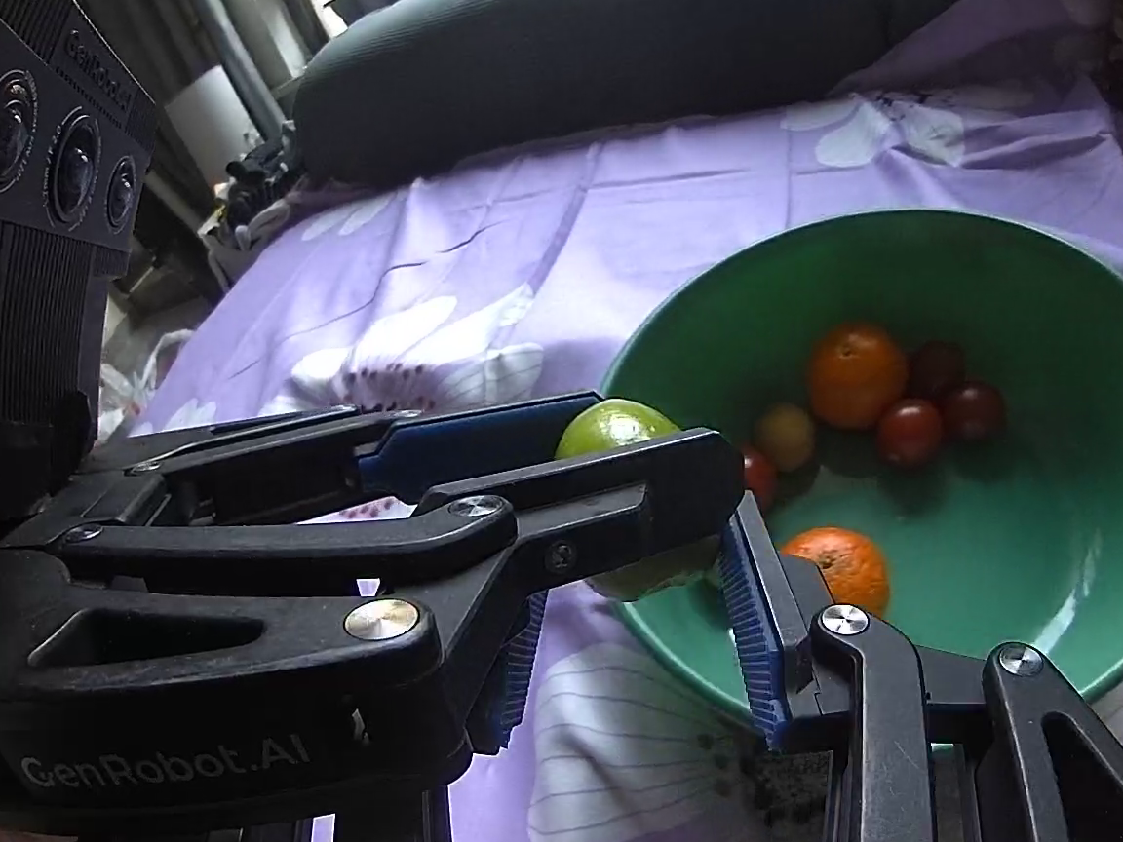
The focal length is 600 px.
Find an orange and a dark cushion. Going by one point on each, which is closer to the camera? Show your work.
Orange: at (859, 367), depth ~ 22.4 cm
Dark cushion: at (637, 20), depth ~ 51.8 cm
Depths: 22.4 < 51.8
Answer: orange
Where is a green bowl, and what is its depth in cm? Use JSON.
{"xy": [1064, 535], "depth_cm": 17.2}
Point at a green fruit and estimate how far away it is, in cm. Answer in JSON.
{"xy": [615, 421], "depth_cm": 12.0}
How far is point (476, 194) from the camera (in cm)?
53.8
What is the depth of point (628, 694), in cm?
16.0
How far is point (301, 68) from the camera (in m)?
1.180
